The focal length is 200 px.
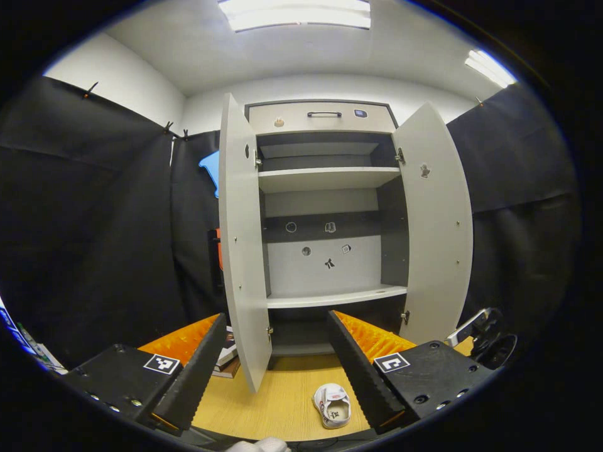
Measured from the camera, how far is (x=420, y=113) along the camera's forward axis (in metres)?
0.36

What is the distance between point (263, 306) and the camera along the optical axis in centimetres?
47.2

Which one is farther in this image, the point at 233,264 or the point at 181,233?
the point at 181,233

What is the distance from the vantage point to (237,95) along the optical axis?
1467mm

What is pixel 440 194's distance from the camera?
37.4 cm

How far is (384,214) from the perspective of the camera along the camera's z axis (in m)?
0.75

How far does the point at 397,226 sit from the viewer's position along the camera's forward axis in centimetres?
63.4

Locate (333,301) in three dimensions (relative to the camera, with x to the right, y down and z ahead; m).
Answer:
(0.096, 0.247, 0.539)

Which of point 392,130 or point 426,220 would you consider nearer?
point 426,220

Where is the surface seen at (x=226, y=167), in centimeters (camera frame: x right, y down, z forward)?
(-11.9, -10.7, 29.5)

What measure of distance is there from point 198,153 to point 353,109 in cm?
92.6

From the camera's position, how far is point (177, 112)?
1358 millimetres

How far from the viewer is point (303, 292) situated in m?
0.79

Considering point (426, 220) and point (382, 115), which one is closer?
point (426, 220)

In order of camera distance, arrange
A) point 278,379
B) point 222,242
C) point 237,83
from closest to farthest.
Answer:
point 222,242
point 278,379
point 237,83

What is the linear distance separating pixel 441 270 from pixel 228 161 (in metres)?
0.51

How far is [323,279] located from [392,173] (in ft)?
1.74

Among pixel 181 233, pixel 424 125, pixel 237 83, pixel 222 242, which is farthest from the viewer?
pixel 237 83

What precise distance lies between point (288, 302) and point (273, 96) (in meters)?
1.86

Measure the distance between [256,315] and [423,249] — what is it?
45.3 cm

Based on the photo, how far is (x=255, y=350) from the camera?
13.64 inches

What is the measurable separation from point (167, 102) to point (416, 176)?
6.634 ft

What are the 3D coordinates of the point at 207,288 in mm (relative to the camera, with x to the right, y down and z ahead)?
(-505, 389, 960)
